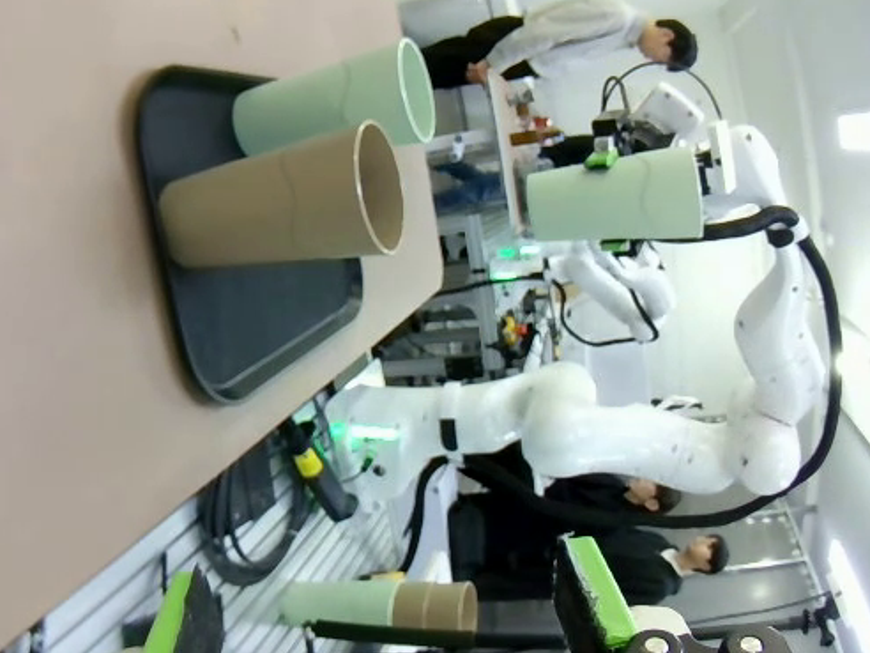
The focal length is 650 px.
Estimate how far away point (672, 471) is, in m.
0.84
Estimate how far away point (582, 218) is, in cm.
56.4
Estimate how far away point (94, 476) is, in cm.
36.3
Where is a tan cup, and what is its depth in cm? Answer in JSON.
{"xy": [322, 197], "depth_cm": 37.4}
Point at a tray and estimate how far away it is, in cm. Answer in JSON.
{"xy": [243, 321], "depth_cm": 52.8}
